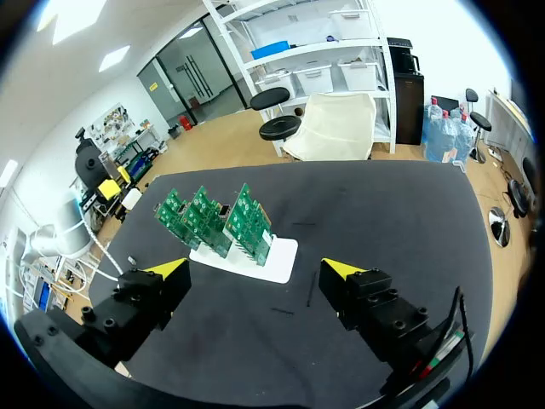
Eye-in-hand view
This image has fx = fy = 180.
I'd like the distance from the camera to the point at (265,271). In inches, please. -> Approx. 11.0 inches.
closer one? the point at (304,216) / the point at (177,113) -> The point at (304,216).
What is the distance between the camera and the point at (152,158) (inches)? -> Approx. 141.4 inches.
Of the point at (326,216) and the point at (159,83), is the latter farther from the camera? (Y/N) -> Y.
How far off is the point at (177,113) from the point at (265,271) (inches)? -> Approx. 181.9 inches.
